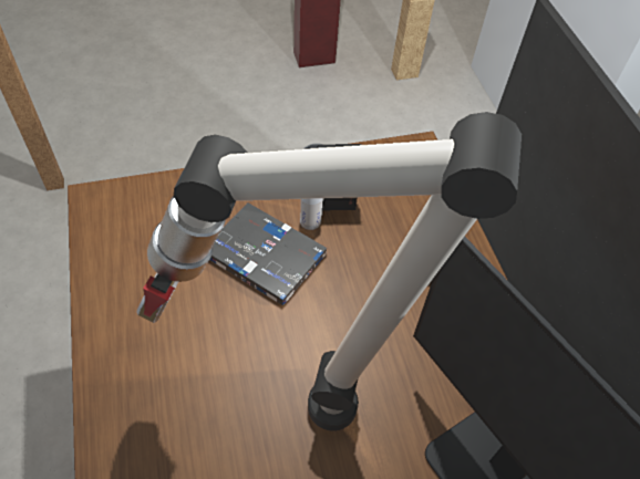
- spatial distance the box at (266, 252) to the spot at pixel (271, 231) (cm): 6
- the box at (266, 252) z-depth (cm): 135
- viewer distance to the spot at pixel (271, 231) (cm): 138
- the spot at pixel (561, 174) minus the spot at pixel (290, 414) depth (cm): 24
